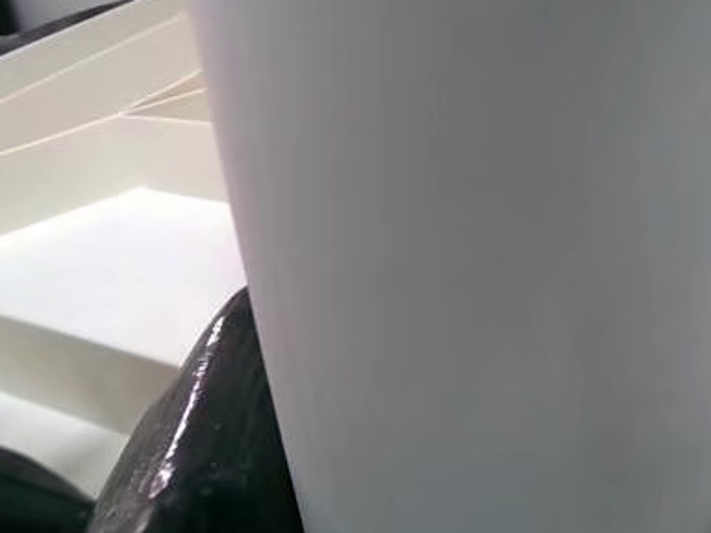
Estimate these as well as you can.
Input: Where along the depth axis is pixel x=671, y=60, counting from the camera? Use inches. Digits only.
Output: 1.8
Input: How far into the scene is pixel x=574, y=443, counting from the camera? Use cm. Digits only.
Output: 5.3
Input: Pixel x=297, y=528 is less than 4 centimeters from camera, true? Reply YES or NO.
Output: NO.
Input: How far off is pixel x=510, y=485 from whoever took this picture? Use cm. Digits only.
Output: 5.4
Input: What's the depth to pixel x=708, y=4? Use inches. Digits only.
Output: 1.7
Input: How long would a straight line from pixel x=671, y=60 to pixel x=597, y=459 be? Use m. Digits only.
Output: 0.029
